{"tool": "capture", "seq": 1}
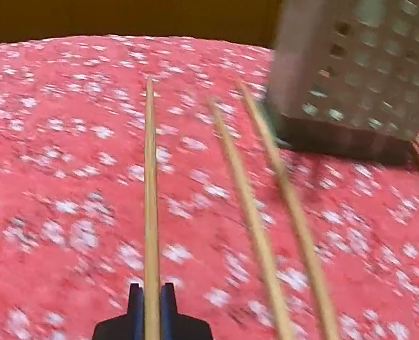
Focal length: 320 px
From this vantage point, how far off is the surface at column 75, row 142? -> About 18.4 cm
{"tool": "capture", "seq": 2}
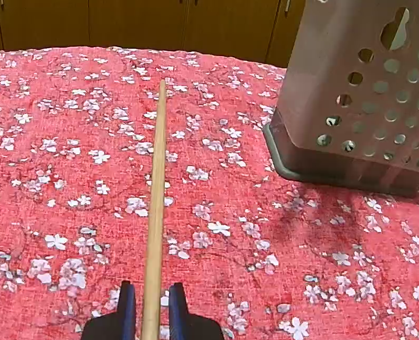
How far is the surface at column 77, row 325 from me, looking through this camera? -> About 10.7 cm
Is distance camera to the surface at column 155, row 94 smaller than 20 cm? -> No
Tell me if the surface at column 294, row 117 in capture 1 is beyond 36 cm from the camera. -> No
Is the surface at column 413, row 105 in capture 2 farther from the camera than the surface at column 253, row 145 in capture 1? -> No
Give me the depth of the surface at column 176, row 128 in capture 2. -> About 21.3 cm
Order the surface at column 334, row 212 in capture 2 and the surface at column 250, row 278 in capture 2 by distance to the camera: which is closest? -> The surface at column 250, row 278 in capture 2
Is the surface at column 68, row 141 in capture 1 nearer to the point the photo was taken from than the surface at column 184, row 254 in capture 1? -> No
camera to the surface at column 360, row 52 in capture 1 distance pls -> About 16.7 cm
